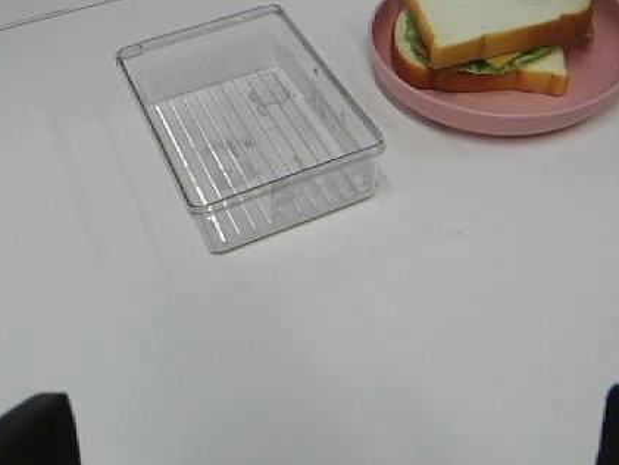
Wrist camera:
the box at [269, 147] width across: 13.6 centimetres
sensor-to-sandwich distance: 53.5 centimetres
